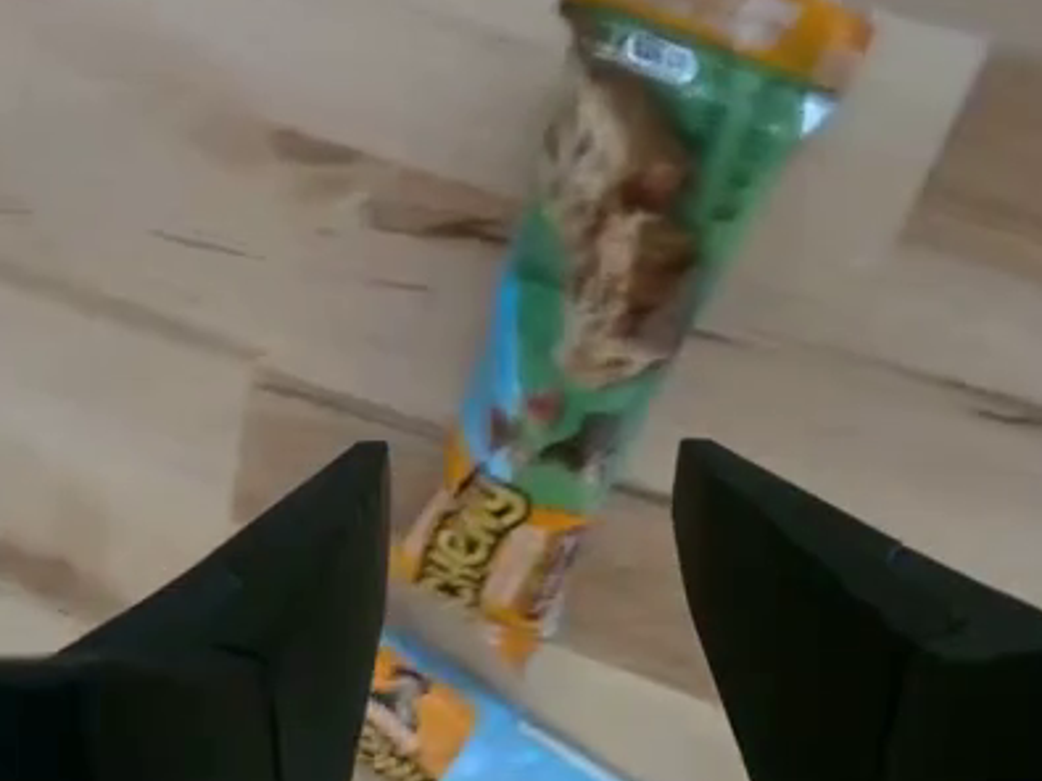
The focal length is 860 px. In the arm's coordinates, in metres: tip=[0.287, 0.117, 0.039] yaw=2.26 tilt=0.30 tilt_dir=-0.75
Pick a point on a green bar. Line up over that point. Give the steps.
Green bar: pixel (634, 302)
Where the gripper would land: (578, 372)
Offset right in the image ≈ 0.008 m
Offset up in the image ≈ 0.013 m
Image right, in the arm's axes = (cos(yaw), sin(yaw)) = (cos(2.26), sin(2.26)) = (-0.636, 0.772)
Image up, in the arm's axes = (-sin(yaw), cos(yaw)) = (-0.772, -0.636)
Move = offset right × image right + offset up × image up = 0.008 × (-0.636, 0.772) + 0.013 × (-0.772, -0.636) = (-0.015, -0.002) m
New position = tip + move = (0.287, 0.117) + (-0.015, -0.002) = (0.272, 0.115) m
Distance to move = √((-0.015)² + (-0.002)²) = 0.015 m
Lined up to begin with (within 0.02 m)? 0.015 < 0.02, so yes
